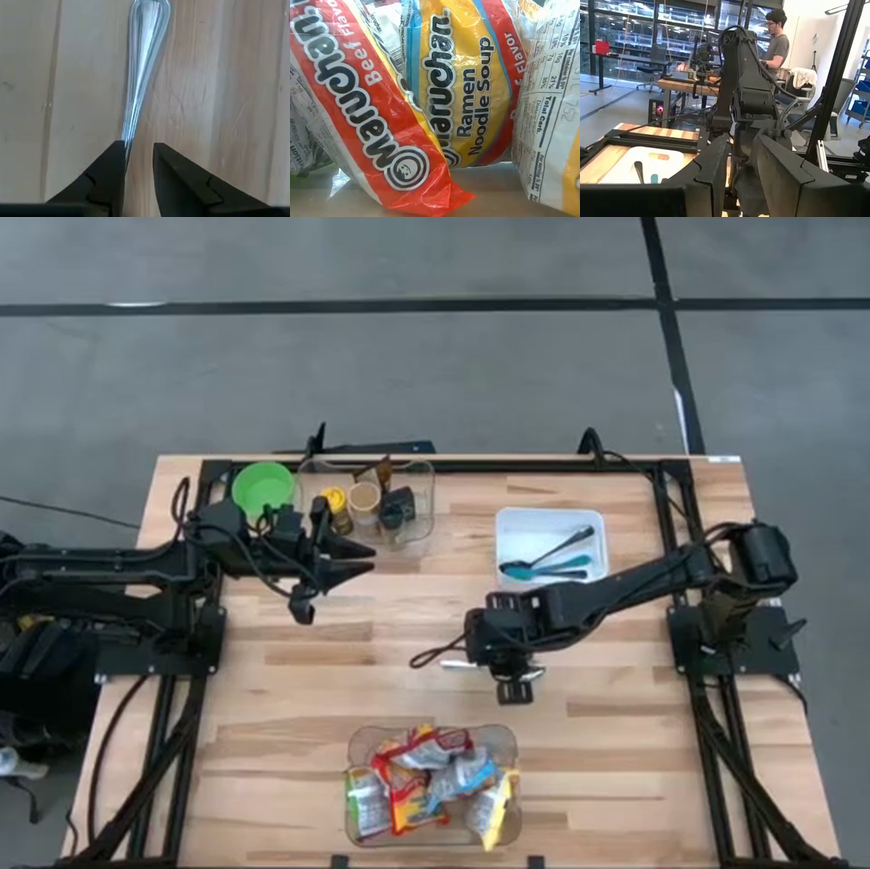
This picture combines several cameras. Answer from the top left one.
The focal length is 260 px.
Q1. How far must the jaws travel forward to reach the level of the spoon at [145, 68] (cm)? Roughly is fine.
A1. 4 centimeters

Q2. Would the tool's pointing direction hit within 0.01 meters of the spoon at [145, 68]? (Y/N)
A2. N

